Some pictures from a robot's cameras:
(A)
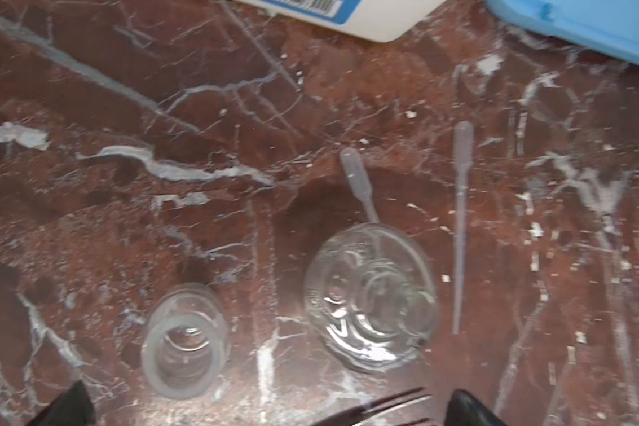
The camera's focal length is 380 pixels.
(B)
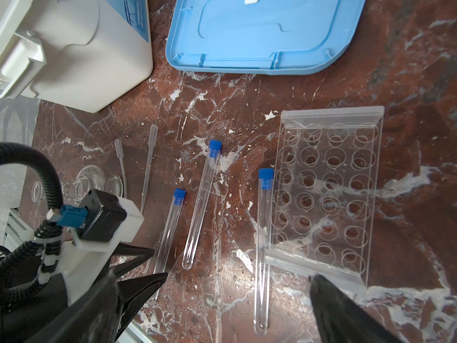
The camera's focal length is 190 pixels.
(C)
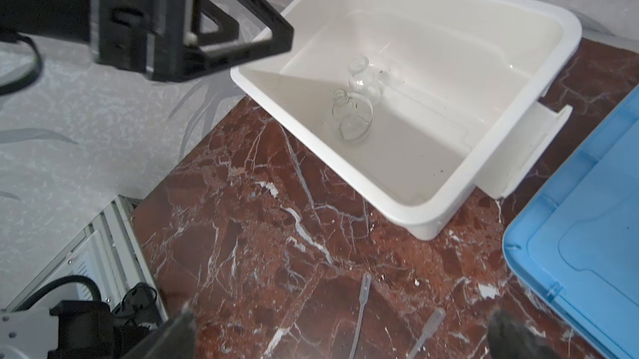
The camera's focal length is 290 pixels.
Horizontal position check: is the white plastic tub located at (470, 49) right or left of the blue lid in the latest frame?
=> left
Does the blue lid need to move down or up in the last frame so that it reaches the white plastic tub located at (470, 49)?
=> up
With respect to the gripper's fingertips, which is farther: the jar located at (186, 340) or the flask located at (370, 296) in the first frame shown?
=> the flask
